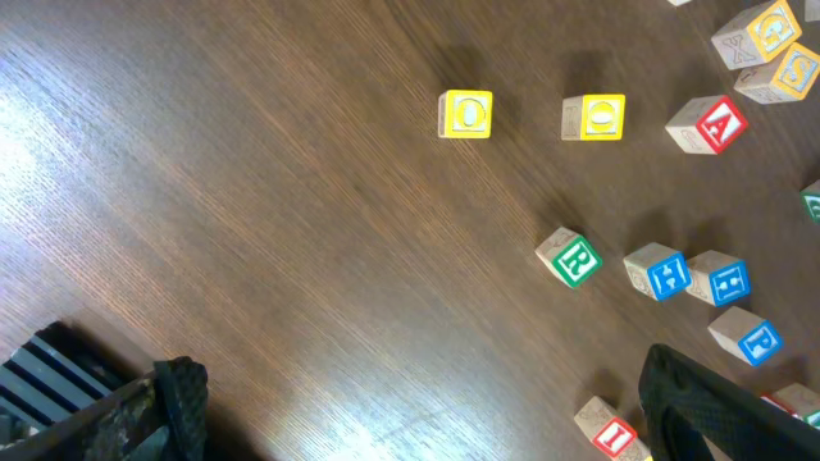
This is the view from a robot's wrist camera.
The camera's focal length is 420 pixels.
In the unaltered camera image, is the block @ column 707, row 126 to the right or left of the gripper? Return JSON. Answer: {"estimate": "right"}
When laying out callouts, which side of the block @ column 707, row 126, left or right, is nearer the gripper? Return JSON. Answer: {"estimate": "left"}
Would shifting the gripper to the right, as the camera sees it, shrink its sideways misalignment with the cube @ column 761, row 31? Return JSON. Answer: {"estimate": "yes"}
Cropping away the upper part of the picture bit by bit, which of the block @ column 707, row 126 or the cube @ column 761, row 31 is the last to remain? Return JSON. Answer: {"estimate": "the block"}
